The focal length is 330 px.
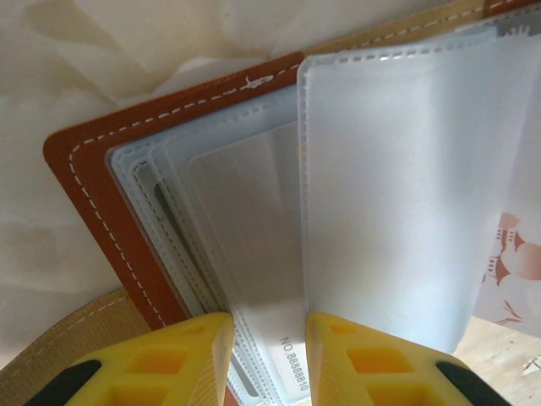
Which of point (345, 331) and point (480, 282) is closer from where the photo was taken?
point (345, 331)

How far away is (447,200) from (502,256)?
0.099ft

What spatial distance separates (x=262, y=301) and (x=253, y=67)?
0.059 m

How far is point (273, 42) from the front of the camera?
0.237 ft

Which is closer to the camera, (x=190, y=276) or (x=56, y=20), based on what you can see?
(x=56, y=20)

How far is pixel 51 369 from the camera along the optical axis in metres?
0.086

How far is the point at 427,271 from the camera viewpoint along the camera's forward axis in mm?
96

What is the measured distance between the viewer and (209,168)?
73mm

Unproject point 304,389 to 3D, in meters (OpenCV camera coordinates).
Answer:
(0.013, 0.062, 0.112)

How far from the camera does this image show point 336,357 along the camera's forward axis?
0.066m

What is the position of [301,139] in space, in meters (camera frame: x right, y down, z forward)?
(0.008, -0.014, 0.072)

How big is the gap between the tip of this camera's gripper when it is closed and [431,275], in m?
0.051

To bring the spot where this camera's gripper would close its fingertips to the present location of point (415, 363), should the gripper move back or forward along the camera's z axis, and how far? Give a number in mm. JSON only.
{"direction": "back", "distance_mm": 31}

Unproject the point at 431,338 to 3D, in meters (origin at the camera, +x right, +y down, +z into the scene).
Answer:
(0.056, 0.045, 0.111)

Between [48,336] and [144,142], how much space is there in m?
0.059

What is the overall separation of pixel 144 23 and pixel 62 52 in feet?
0.055

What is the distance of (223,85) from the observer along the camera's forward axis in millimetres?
69

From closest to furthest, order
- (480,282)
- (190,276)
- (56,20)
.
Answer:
(56,20), (190,276), (480,282)

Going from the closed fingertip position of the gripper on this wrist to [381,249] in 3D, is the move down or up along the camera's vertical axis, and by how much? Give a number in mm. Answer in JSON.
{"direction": "up", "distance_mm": 23}

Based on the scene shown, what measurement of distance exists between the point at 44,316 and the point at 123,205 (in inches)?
1.62

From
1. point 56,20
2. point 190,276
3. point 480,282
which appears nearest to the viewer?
point 56,20

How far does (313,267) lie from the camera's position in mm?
88

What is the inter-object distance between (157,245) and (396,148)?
0.060 metres

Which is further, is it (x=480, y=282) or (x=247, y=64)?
(x=480, y=282)

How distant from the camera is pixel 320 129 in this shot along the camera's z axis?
72 mm

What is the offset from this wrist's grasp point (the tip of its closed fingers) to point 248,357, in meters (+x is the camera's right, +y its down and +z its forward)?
(-0.006, 0.011, 0.005)

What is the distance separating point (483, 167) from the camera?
84 millimetres
